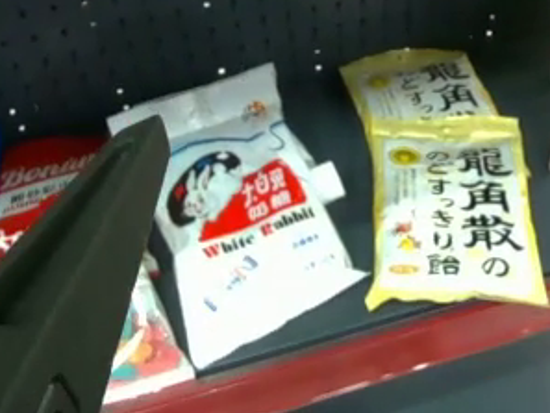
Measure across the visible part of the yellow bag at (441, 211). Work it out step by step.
Physical span ≈ 12.4 cm
Endpoints: (374, 213), (530, 210)
Span in pixels = √((530 - 374)² + (213 - 210)²) = 156 px
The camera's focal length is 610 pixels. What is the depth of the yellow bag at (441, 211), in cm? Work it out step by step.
Distance = focal length · physical span / span in pixels = 610 · 12.4 / 156 = 48.5 cm
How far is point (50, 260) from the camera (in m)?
0.090
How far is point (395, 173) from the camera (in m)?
0.509
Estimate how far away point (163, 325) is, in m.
0.427
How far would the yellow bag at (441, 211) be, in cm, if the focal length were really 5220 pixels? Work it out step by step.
Distance = focal length · physical span / span in pixels = 5220 · 12.4 / 156 = 414.9 cm
